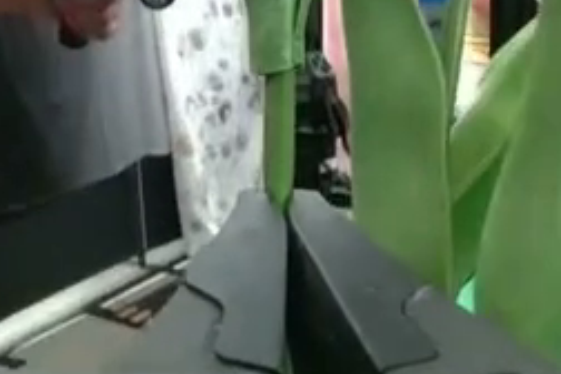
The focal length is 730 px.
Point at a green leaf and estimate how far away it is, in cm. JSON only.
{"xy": [399, 110], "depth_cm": 12.8}
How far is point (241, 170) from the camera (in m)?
3.330
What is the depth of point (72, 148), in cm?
267.2
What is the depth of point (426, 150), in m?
0.126
